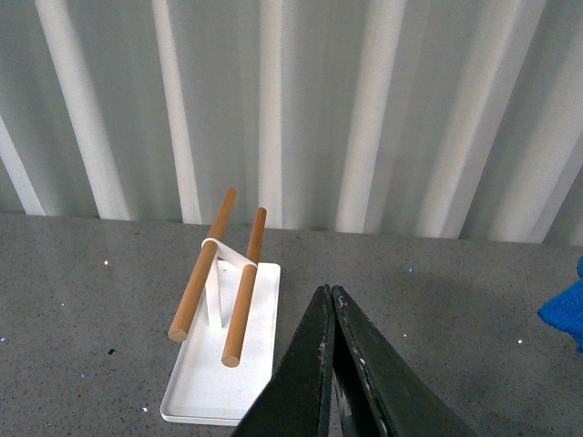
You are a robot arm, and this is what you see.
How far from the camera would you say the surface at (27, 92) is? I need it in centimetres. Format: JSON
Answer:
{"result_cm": 57.1}
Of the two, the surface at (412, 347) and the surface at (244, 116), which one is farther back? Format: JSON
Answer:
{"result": "surface at (244, 116)"}
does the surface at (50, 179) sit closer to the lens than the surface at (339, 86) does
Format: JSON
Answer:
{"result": false}
